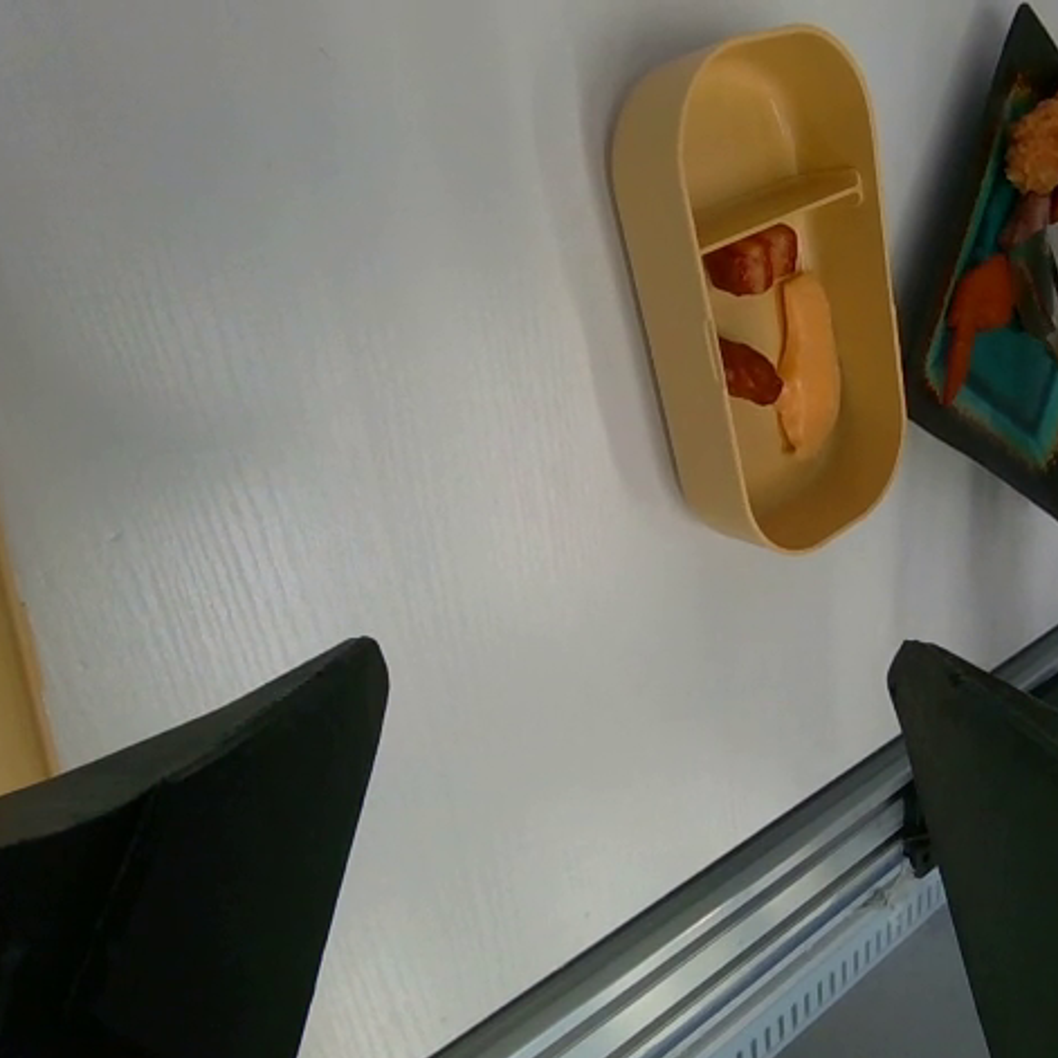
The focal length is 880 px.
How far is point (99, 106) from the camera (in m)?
0.211
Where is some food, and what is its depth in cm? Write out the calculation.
Location: (744, 268)
Opposite edges: (745, 239), (767, 291)
Apparent span = sqrt((767 - 745)^2 + (291 - 239)^2) = 56 px
Actual span ≈ 2.1 cm
Depth = focal length * actual span / apparent span = 880 * 2.1 / 56 = 33.0 cm
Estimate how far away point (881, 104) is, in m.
0.391
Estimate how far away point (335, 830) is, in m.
0.125
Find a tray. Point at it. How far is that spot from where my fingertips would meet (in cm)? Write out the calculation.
Where the fingertips would meet: pixel (643, 661), depth ≈ 14.9 cm
Tray: pixel (744, 135), depth ≈ 33.8 cm
Forward = object depth - fingertip depth = 33.8 - 14.9 = 18.9 cm
Right of the fingertips ≈ 3.7 cm
Down from the fingertips ≈ -17.9 cm
Straight-line distance = sqrt(forward^2 + right^2 + down^2) = sqrt(18.9^2 + 3.7^2 + (-17.9)^2) = 26.3 cm
